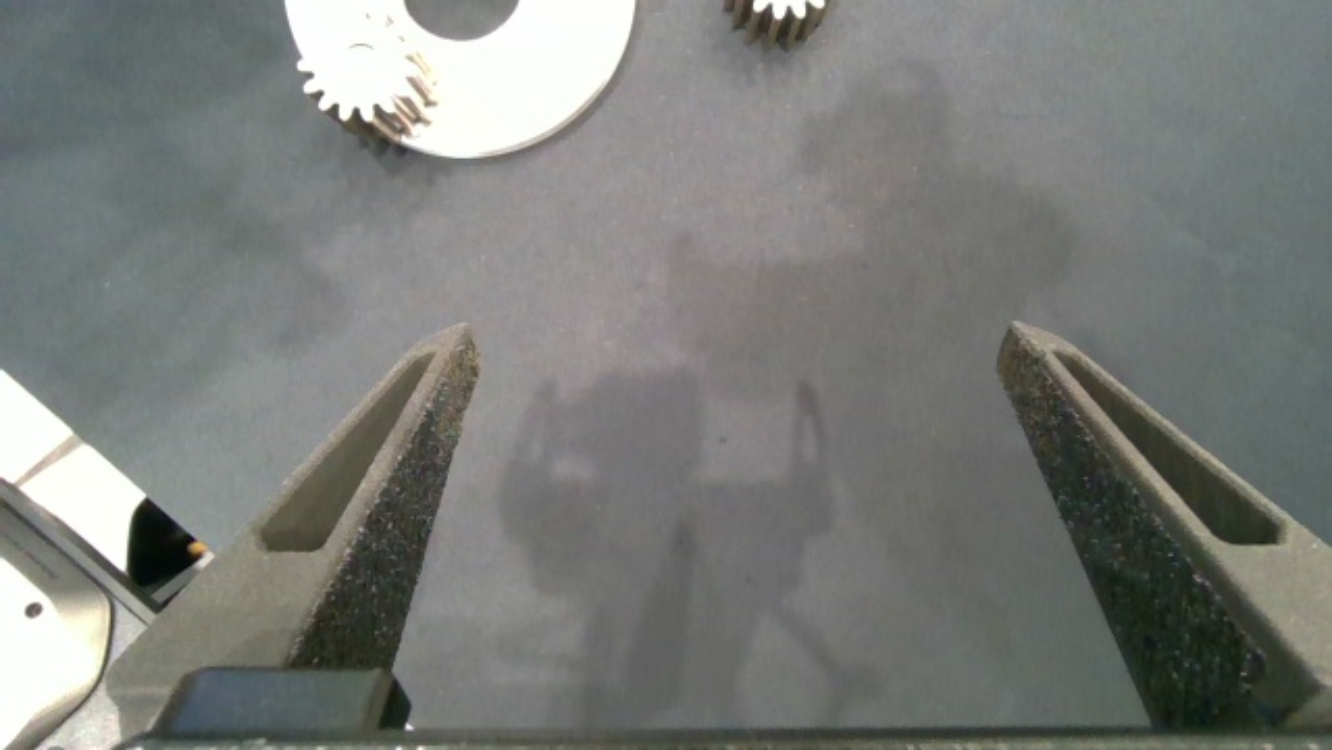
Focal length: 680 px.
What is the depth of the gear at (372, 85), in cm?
24.4
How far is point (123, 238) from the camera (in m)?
0.270
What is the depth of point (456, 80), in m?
0.265
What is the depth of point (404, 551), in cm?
9.4
